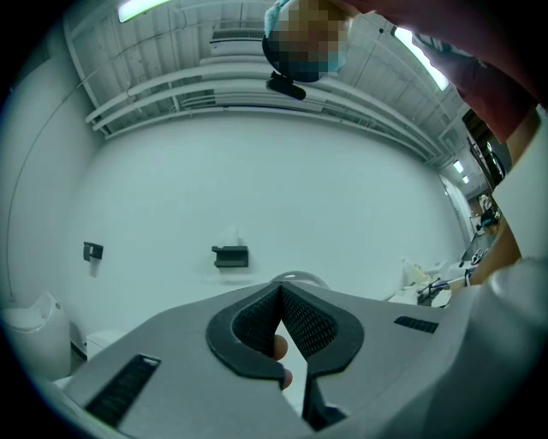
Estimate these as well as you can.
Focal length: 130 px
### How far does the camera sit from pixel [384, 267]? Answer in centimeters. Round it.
73cm

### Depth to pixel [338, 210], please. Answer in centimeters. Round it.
85cm

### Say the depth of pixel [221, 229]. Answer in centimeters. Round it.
68cm

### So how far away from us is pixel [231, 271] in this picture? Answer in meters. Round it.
0.61m

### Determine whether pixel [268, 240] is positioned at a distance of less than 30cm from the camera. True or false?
False

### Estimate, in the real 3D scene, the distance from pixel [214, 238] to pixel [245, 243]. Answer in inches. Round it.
7in

